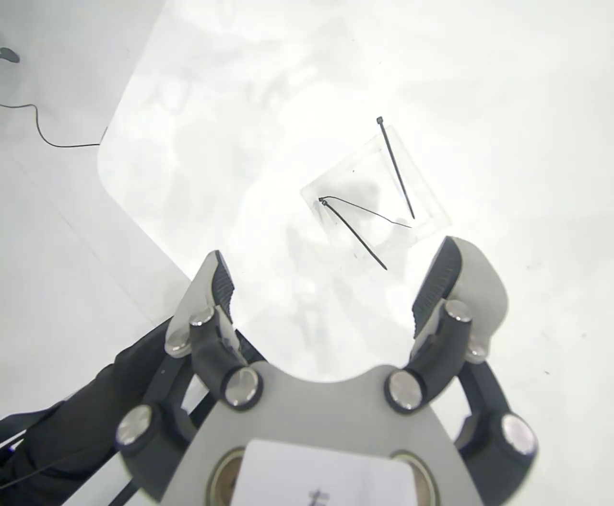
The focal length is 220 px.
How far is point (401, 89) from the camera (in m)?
0.196
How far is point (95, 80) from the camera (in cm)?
114.4
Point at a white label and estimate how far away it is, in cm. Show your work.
Pixel: (278, 473)
Endpoints: (239, 472), (412, 472)
Size in the image = 412 - 239 = 173 px
True size ≈ 3.5 cm
Depth = focal length × true size / size in the image = 220 × 3.5 / 173 = 4.5 cm
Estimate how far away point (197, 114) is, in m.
0.248
